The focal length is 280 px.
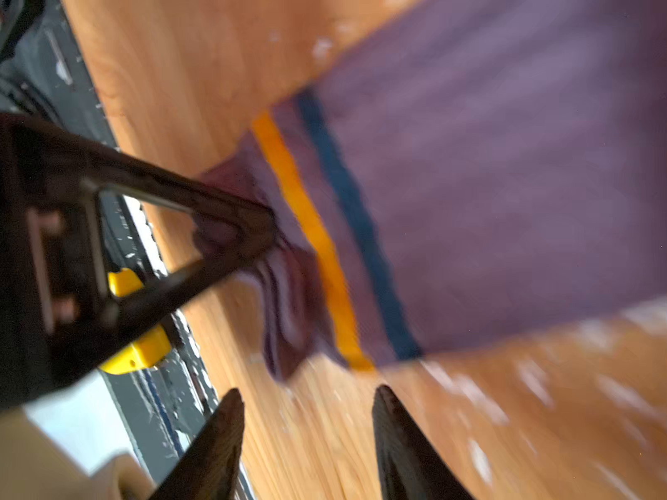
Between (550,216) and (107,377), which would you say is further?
(107,377)

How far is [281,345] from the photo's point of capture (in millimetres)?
120

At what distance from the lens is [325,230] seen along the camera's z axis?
11.0 cm

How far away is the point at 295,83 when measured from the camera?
0.105 meters

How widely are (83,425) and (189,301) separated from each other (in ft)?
0.986

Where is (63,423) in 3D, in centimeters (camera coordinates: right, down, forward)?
(-28.7, 17.3, 27.8)

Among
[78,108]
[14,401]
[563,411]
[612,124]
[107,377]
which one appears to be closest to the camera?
[14,401]

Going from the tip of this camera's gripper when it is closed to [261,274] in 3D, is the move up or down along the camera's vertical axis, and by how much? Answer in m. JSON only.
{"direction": "up", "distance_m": 0.038}

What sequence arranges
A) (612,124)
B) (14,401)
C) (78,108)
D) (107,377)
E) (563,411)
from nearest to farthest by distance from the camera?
(14,401) < (612,124) < (563,411) < (78,108) < (107,377)

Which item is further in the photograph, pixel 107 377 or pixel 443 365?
pixel 107 377

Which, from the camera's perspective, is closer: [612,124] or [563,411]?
[612,124]

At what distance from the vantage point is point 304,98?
10.4 cm

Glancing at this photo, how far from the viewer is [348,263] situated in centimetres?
11.1

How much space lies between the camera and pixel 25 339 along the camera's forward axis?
0.056 metres

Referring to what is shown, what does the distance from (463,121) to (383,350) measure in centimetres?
8.2

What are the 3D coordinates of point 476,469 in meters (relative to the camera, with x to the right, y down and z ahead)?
(0.057, 0.083, 0.121)

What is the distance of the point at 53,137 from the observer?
5.9 centimetres

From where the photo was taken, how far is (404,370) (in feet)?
0.396

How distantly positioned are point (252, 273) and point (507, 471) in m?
0.124

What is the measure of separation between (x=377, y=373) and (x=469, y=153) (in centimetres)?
8.9

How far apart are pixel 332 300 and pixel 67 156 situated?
0.092 meters

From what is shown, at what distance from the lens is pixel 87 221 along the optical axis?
0.220 ft

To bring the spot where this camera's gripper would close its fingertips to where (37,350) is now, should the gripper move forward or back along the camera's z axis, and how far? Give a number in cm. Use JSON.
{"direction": "back", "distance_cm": 3.8}

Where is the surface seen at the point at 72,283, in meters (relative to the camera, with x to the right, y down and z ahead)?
(-0.066, 0.008, 0.065)

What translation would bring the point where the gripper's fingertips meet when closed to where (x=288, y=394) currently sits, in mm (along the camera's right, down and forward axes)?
(-15, 23, 52)

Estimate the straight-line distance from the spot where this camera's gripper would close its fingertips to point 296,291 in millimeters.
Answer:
37

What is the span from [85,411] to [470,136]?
0.364m
